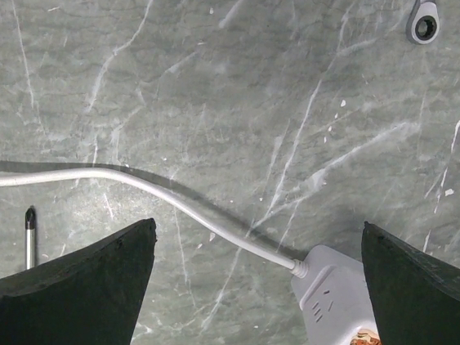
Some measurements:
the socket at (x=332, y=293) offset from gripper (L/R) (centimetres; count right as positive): 5
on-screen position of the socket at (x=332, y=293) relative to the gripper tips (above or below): below
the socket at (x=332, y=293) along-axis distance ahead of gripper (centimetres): 2
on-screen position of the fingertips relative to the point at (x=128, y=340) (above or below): above
